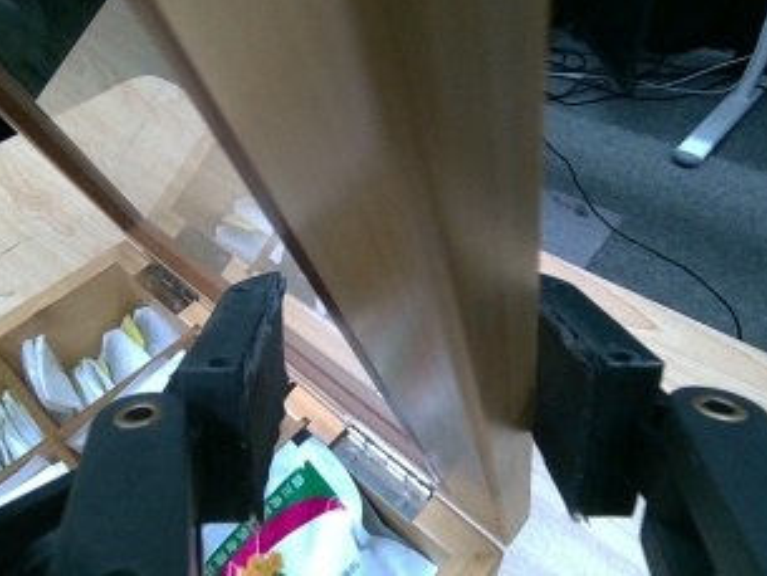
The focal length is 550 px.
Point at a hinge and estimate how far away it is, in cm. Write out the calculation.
Pixel: (375, 469)
Endpoints: (340, 440), (424, 507)
Size in pixels = sqrt((424 - 340)**2 + (507 - 440)**2) = 107 px
True size ~ 3.7 cm
Depth = focal length * true size / size in pixels = 550 * 3.7 / 107 = 19.0 cm
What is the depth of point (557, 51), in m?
1.87
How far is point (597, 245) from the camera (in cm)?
125.7
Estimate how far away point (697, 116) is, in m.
1.55
